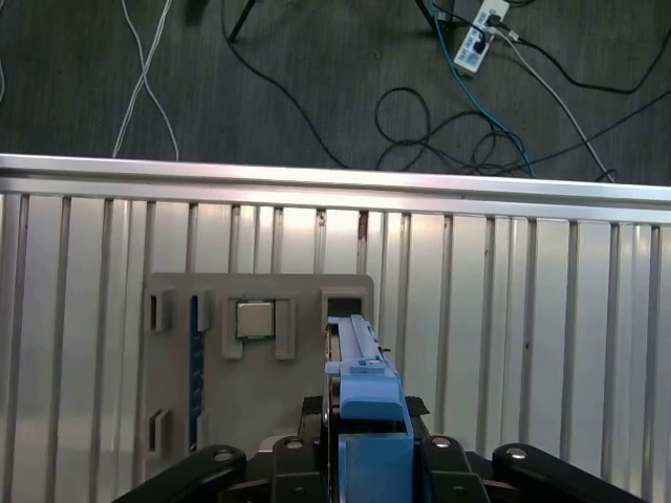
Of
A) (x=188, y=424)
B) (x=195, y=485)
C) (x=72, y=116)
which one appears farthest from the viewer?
(x=72, y=116)

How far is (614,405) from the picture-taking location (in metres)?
0.389

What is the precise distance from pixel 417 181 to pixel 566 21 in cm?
125.5

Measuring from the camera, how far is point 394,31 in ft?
4.084

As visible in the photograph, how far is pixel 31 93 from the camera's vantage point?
1.246 metres

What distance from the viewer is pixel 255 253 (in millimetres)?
391

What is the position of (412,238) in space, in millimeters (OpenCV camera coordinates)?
(75, -17, 392)

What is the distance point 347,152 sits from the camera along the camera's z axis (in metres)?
1.244

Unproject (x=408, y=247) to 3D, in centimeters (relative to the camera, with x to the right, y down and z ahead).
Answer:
(7.1, -0.8, 39.5)

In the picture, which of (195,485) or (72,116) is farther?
(72,116)

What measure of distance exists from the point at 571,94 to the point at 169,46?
4.042 feet

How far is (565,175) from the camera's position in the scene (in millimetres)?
1248

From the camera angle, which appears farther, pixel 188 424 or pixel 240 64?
pixel 240 64

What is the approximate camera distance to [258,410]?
0.378 metres

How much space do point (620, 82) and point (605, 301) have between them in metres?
1.215

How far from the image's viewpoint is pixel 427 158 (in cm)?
124.6

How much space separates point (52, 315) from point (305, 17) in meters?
1.171

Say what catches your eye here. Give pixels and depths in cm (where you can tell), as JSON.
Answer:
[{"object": "disk", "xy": [332, 393]}, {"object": "chip", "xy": [255, 319], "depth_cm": 37.1}, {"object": "floor cables", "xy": [440, 125]}]
